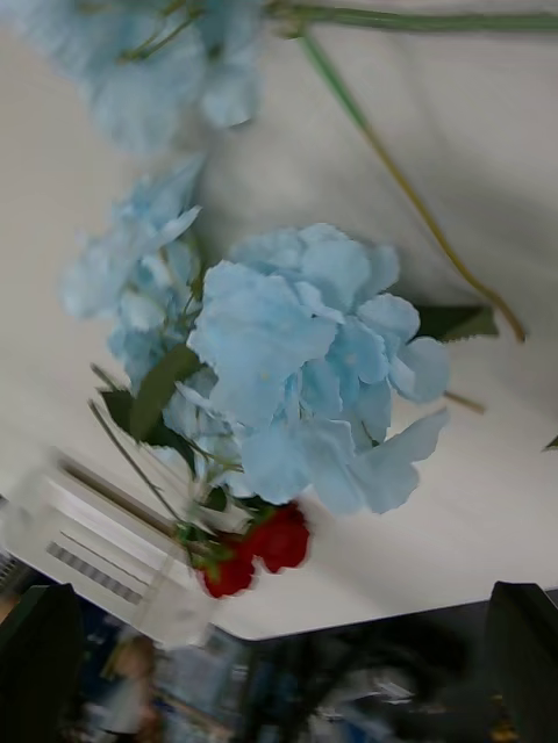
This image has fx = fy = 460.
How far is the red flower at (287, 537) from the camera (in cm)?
51.6
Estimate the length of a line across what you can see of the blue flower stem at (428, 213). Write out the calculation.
Physical size ≈ 20.5 cm
Opposite edges: (300, 35), (521, 342)
Apparent size = sqrt((521 - 300)^2 + (342 - 35)^2) = 378 px
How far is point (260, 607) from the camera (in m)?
0.880
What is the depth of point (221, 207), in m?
0.289
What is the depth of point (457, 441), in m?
0.355
